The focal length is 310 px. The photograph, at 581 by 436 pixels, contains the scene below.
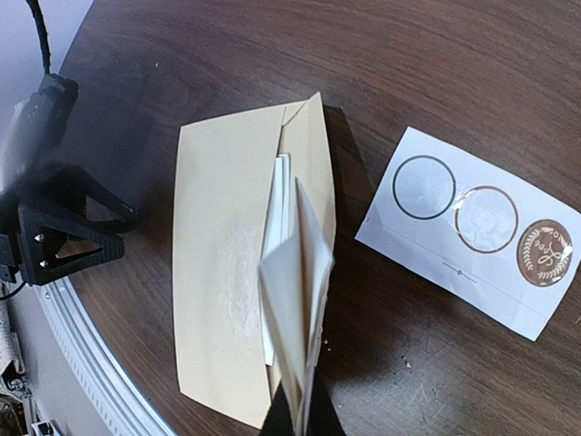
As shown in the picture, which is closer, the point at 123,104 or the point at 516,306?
the point at 516,306

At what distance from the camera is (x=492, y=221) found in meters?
0.128

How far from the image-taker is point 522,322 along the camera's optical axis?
117mm

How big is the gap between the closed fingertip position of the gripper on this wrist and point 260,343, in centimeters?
9.6

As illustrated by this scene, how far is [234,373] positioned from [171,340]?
0.224 ft

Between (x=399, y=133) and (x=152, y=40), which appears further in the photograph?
(x=152, y=40)

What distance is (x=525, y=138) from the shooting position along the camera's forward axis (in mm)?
123

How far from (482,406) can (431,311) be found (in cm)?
6.6

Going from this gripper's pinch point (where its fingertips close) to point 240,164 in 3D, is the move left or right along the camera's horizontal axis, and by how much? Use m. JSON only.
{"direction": "left", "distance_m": 0.037}

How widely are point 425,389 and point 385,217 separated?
9.7 centimetres

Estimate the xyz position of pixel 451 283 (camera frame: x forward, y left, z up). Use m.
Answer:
(0.137, -0.078, -0.034)

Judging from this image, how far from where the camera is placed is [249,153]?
19.3 cm

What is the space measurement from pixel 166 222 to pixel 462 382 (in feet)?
0.754

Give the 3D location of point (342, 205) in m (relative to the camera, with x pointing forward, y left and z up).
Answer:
(0.166, -0.026, 0.006)

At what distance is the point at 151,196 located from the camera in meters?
0.240

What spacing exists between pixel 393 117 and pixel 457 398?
6.19 inches

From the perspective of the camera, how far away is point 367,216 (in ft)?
0.522

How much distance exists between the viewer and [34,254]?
0.158 meters

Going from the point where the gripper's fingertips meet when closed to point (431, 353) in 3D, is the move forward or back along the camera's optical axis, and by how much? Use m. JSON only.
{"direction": "forward", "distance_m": 0.047}

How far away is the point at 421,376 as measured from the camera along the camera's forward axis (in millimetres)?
140

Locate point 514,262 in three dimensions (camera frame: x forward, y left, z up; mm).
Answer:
(122, -106, -22)

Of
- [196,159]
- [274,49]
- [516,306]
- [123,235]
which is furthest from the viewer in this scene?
[123,235]

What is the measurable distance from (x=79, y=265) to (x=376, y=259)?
7.87 inches

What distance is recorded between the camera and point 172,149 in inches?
9.10

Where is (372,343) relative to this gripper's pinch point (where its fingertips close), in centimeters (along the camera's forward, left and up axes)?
(6.2, -4.1, -1.5)

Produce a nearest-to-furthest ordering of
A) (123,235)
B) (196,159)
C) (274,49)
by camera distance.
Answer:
1. (274,49)
2. (196,159)
3. (123,235)
